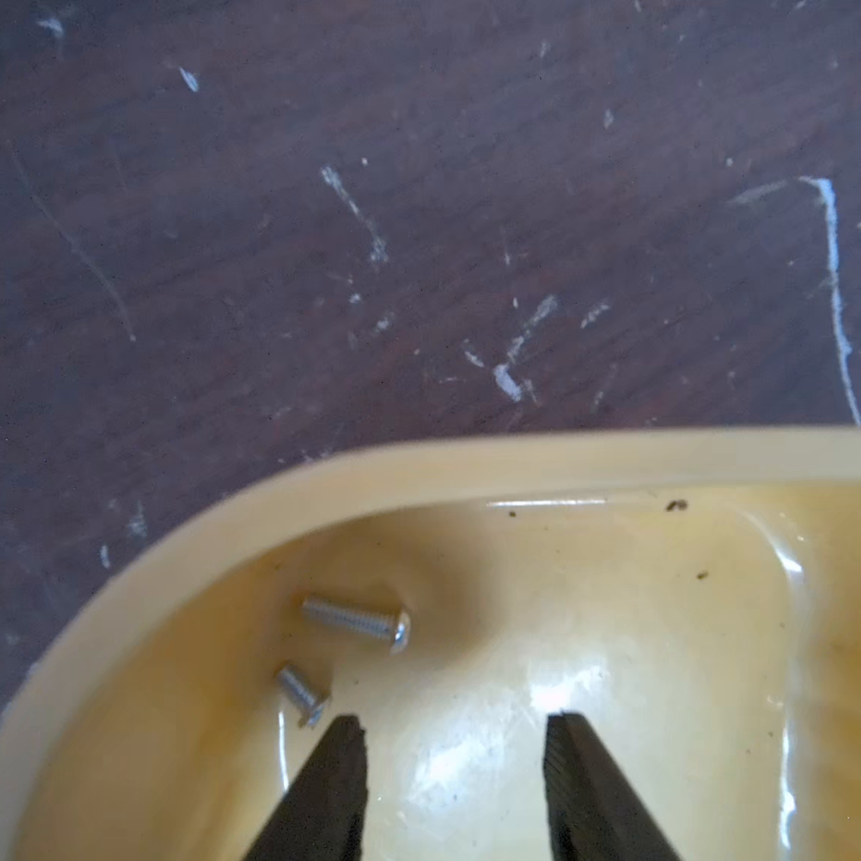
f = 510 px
(1) Along the gripper's axis, how far is the screw at x=385, y=626 ahead of the jaws? (in millimeters) Tell me briefly.
Solution: Estimated 26 mm.
(2) What two moves in the plane normal to the approach direction would put the TCP in line with the screw at x=385, y=626? (in millimeters) Tell me briefly.
Solution: 15 mm left and 1 mm up.
